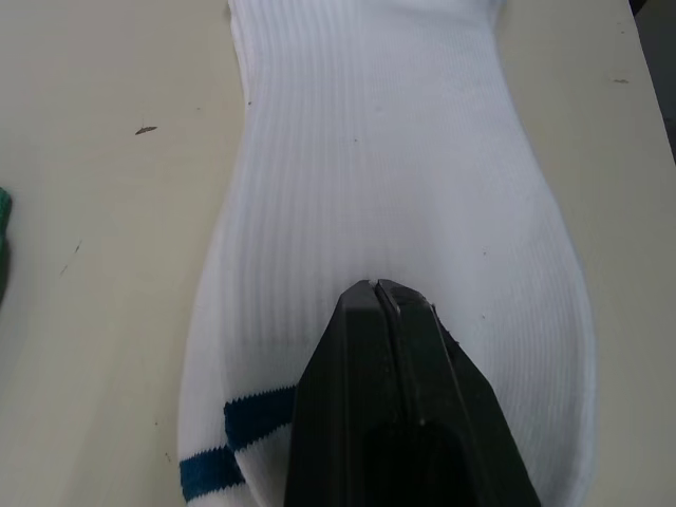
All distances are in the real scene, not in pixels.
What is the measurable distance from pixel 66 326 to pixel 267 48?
107 mm

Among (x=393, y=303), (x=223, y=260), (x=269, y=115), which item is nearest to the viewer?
(x=393, y=303)

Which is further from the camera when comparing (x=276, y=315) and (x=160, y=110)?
(x=160, y=110)

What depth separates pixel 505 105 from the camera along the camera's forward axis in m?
0.12

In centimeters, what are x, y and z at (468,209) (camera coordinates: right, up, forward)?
(3.4, 1.1, 10.9)

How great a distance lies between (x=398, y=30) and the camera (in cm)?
14.1

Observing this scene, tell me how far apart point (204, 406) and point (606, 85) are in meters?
0.15

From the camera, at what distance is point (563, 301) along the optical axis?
0.09 meters

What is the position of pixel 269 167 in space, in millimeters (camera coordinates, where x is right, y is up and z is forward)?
(-18, 22, 112)

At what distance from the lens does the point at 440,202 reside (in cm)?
11.0

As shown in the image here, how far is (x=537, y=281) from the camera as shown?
9.7 cm

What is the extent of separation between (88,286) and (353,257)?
73 mm

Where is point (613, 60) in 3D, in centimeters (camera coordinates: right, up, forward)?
(9.3, 6.4, 13.9)

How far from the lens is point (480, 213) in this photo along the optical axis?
108 millimetres

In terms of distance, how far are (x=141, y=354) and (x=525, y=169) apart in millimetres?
109

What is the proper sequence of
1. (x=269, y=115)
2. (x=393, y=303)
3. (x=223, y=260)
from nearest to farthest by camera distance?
(x=393, y=303) → (x=223, y=260) → (x=269, y=115)

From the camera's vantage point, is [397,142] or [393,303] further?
[397,142]

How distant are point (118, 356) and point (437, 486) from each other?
3.25 inches

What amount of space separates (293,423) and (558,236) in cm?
7.9

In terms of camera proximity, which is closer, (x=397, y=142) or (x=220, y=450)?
(x=220, y=450)

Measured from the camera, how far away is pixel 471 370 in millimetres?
66

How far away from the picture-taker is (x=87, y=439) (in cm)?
9.5

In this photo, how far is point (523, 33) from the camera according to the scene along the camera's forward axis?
0.15 metres
